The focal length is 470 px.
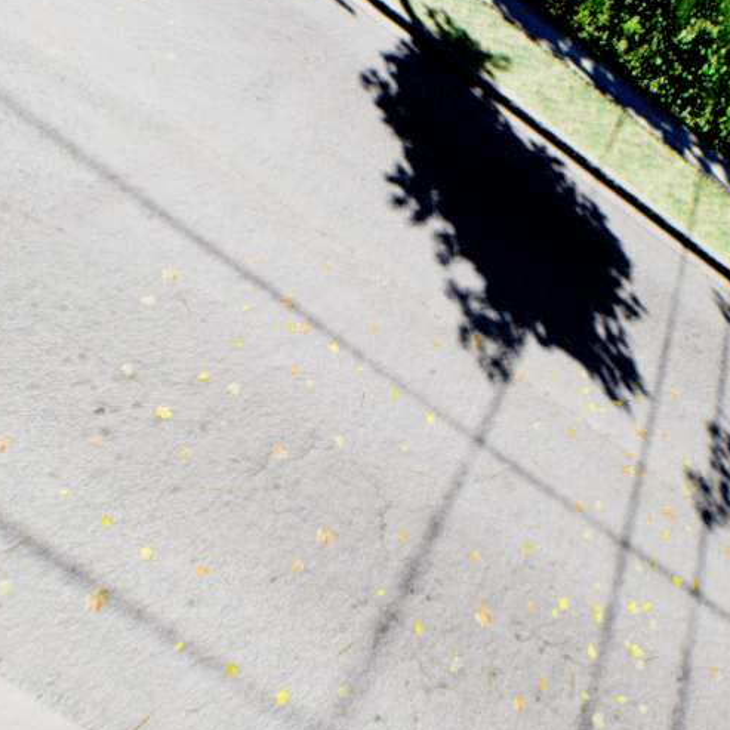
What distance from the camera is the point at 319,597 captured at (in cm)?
334

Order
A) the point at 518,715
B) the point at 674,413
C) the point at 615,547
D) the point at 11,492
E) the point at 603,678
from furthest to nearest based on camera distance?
the point at 674,413 → the point at 615,547 → the point at 603,678 → the point at 518,715 → the point at 11,492

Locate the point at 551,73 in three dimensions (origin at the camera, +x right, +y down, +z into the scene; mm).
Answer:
(3127, -4838, 8434)

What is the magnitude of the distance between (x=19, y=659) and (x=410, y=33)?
8.73 metres

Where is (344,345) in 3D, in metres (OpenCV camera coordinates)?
(-0.20, -0.16, 4.48)

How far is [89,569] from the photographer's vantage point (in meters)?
2.96

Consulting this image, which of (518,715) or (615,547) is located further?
(615,547)

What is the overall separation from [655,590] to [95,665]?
4.76 meters

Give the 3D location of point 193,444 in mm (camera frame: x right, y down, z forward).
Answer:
(-1309, 622, 3561)

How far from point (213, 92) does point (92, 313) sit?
3.10 metres

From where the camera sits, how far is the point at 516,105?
754 cm

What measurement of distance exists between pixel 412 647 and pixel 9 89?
5.95m

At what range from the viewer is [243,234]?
185 inches

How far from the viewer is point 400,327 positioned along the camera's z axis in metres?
4.82

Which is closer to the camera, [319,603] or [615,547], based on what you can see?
[319,603]

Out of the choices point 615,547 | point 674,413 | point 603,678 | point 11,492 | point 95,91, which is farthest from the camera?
point 674,413

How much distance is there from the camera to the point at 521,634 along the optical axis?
3731 millimetres

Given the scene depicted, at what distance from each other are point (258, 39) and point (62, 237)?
12.6 ft

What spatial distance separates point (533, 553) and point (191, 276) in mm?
3925

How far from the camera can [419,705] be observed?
3.21 metres

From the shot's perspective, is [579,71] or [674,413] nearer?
[674,413]

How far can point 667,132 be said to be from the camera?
9.06m

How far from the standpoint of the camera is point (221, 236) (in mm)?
4588
